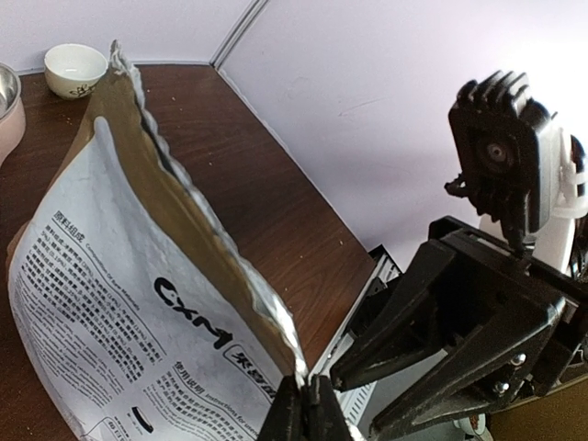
What's the depth to the spot at (471,99)? Tell me briefly. Depth: 0.087 meters.
Compared with the spot at (136,352), is the spot at (488,132) closer to the camera? yes
Given the spot at (333,251) and the spot at (85,143), return the one farther from the camera. Tell me briefly. It's the spot at (333,251).
Could you estimate how far the spot at (500,395) is from the camera? Tell me briefly. About 0.107 meters.
i need the depth for the spot at (115,120)
Tell me briefly. Estimated at 0.116 meters.
Checking: how far is the spot at (500,395) from the spot at (488,132)? Tell me briefly. It comes to 0.113 meters.
